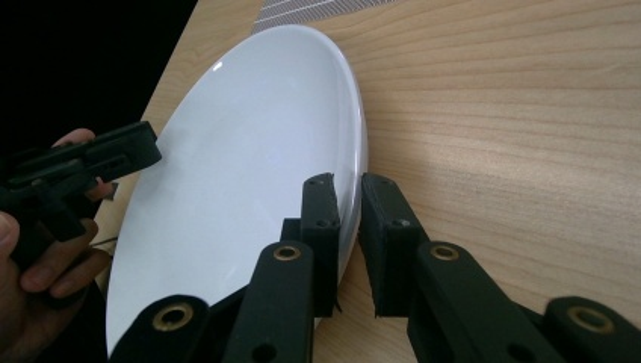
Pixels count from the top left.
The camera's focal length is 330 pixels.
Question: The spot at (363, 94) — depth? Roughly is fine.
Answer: Close to 6 inches.

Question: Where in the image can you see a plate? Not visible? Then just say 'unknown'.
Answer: (242, 165)

